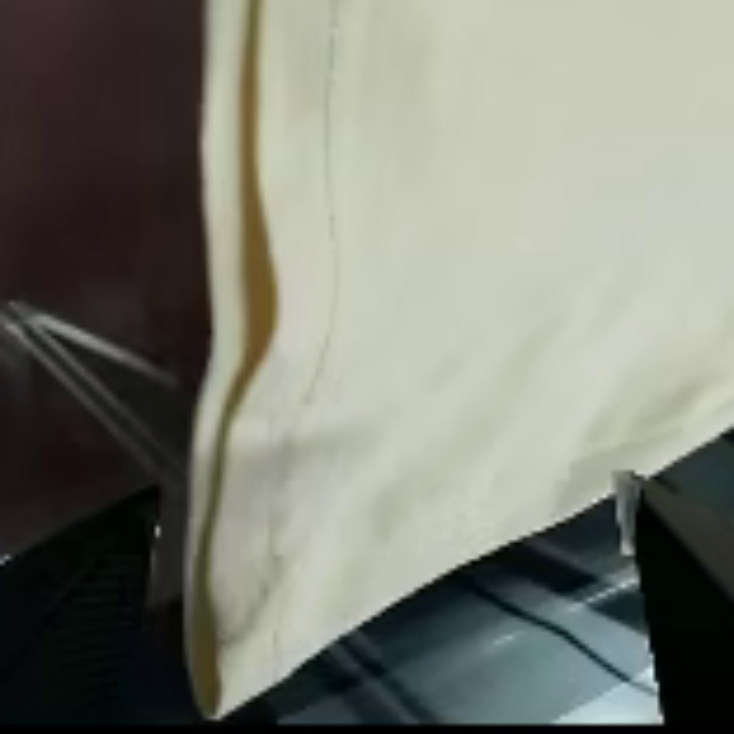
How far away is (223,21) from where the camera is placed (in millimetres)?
148

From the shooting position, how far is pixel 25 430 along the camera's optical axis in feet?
0.523

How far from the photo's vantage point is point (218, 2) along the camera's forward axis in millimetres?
147

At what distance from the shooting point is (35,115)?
0.456ft

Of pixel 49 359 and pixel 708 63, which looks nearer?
pixel 49 359

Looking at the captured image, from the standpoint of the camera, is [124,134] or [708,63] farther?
[708,63]

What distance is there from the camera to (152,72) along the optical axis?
14.6 cm

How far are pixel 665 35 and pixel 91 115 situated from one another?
11.2 cm

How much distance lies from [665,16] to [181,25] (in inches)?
3.87

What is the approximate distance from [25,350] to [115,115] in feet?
0.112

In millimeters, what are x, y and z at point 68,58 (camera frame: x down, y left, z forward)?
(-38, 37, 138)

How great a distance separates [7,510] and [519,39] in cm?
10.8

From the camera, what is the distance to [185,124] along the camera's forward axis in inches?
5.99

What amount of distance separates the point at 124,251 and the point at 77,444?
30mm

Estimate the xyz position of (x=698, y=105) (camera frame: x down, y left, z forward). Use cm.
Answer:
(-5.1, -6.5, 22.0)

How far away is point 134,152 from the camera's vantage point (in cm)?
14.9

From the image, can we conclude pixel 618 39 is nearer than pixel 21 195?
No

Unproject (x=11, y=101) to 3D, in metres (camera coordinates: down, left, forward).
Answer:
(-0.032, 0.043, 0.136)

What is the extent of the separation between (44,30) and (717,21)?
0.132 metres

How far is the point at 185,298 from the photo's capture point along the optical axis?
0.544ft

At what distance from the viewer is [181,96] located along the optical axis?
0.492 ft
